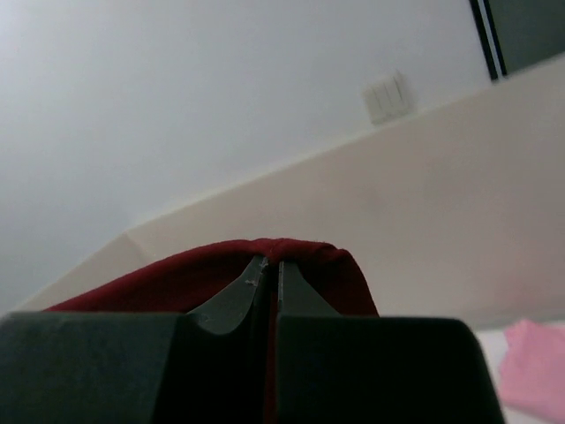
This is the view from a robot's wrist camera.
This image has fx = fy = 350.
The photo places the light pink t-shirt near (533,370) at a depth of 64.3 centimeters.
From the lens, point (227,290) is about 9.7 centimeters away.
From the camera's viewpoint, the farther of point (116,409) and point (120,101) is point (120,101).
The depth of point (66,96) is 91.3 centimeters.
